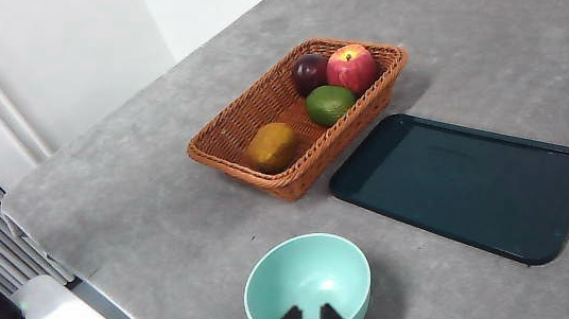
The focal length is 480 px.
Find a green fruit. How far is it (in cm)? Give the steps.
Position in the image: (329, 105)
Edge pixels: (311, 120), (344, 87)
Size in the image = sqrt((344 - 311)^2 + (120 - 87)^2) = 47 px
Actual size: about 6.2 cm
Distance = focal length * actual size / size in the image = 480 * 6.2 / 47 = 63.3 cm
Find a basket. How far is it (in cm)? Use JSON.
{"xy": [221, 141], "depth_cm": 66.9}
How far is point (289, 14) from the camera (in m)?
0.99
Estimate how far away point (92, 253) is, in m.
0.63
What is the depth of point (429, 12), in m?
0.84
